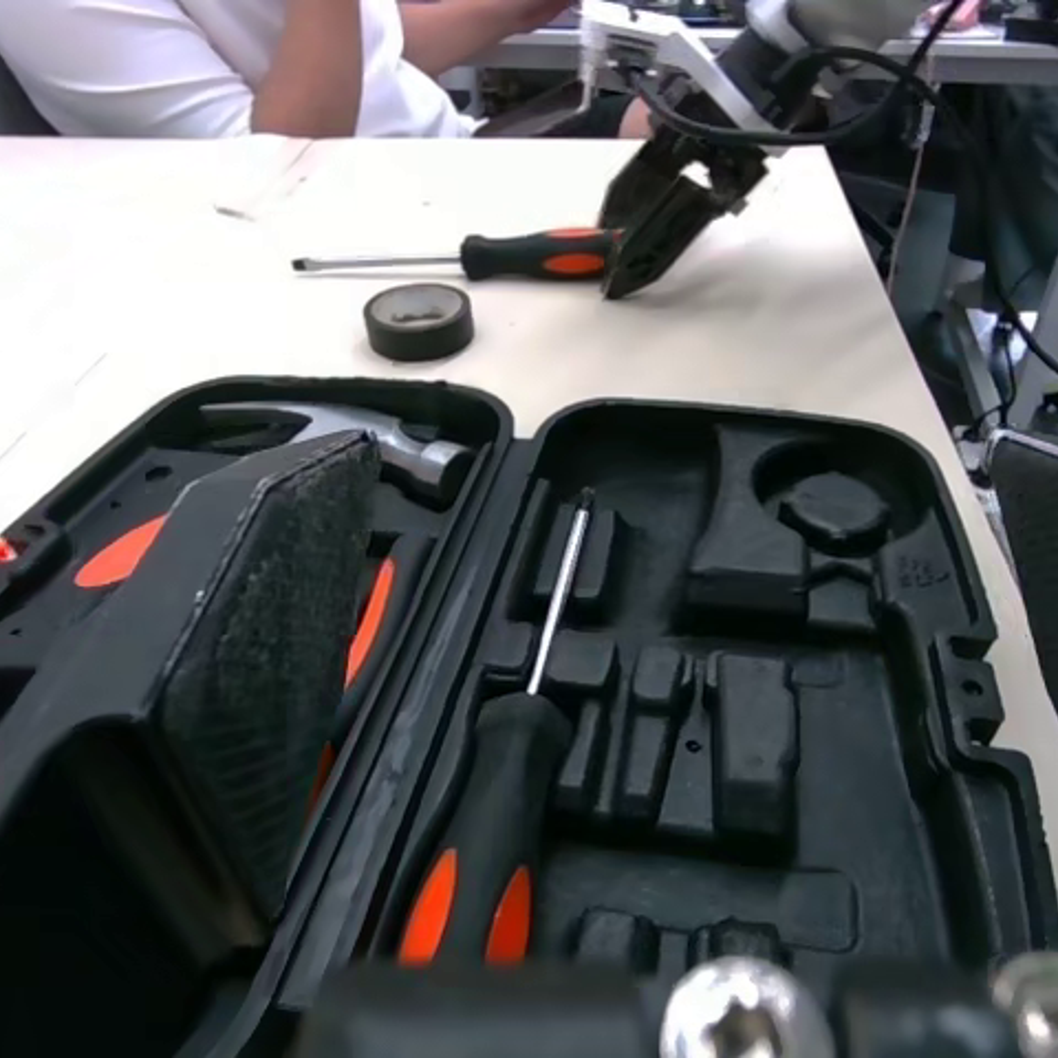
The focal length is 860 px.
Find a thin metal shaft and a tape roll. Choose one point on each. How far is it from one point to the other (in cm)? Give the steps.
Thin metal shaft: pixel (587, 497), depth ≈ 28.6 cm
Tape roll: pixel (415, 320), depth ≈ 39.2 cm
Gap in the image plane ≈ 12.0 cm
Depth gap = 39.2 − 28.6 = 10.6 cm
Straight-line distance = √(gap in the image plane² + depth gap²) = √(12.0² + 10.6²) = 16.0 cm
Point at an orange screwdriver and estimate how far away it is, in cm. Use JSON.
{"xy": [563, 254], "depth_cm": 44.8}
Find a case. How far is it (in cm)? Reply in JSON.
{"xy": [181, 832], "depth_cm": 5.9}
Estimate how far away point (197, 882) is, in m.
0.061
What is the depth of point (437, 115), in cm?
85.5
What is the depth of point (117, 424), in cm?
35.4
